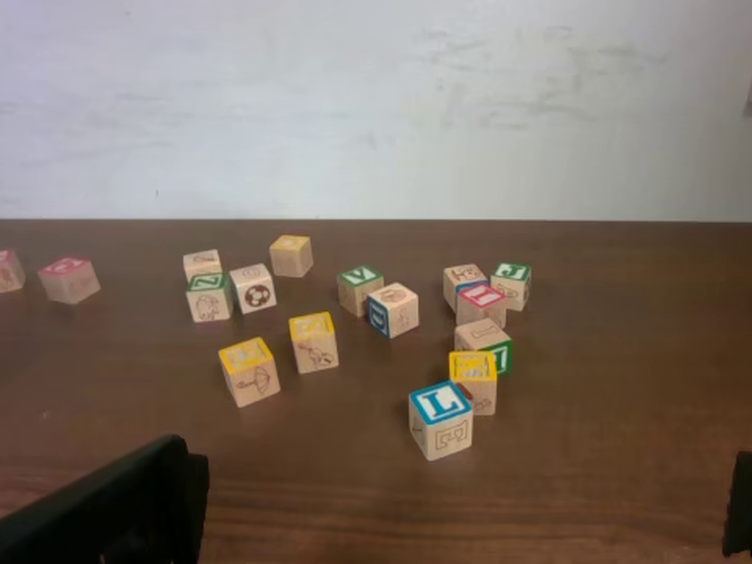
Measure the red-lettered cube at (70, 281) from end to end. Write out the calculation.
True size ≈ 4.3 cm
Edges: (59, 259), (80, 301)
Apparent size = √((80 - 59)² + (301 - 259)²) = 47 px
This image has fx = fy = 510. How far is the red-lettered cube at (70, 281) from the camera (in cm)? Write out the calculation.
Distance from the camera = focal length · true size / apparent size = 510 · 4.3 / 47 = 46.7 cm
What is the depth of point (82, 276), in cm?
46.6
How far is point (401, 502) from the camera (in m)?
0.280
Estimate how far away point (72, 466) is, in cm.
30.0
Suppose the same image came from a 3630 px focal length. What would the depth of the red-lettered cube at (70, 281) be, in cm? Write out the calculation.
Distance from the camera = focal length · true size / apparent size = 3630 · 4.3 / 47 = 332.1 cm
